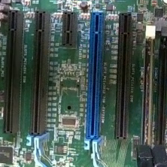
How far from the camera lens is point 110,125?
21.9 cm

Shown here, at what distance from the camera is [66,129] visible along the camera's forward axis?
0.741 ft

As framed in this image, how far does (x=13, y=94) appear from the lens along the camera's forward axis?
22.4 cm

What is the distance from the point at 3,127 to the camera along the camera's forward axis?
0.224 m

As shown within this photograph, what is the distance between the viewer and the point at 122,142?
0.715 feet

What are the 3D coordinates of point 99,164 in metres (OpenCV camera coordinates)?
(0.012, 0.058, 0.218)

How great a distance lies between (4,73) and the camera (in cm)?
23.1

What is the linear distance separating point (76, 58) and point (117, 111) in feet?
0.164

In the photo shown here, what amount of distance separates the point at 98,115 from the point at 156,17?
8.3 cm

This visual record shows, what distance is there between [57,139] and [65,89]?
0.038 metres

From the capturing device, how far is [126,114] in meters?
0.212

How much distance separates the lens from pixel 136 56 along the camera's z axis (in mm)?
214

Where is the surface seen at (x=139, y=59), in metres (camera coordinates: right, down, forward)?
(0.041, -0.018, 0.214)

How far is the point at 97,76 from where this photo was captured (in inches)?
8.39

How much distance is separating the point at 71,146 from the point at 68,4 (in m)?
0.105

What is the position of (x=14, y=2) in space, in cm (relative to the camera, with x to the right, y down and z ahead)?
(-5.1, -6.1, 23.1)

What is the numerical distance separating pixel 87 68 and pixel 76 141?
55 millimetres

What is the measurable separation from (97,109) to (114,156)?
0.124ft

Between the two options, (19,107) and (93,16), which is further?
(19,107)
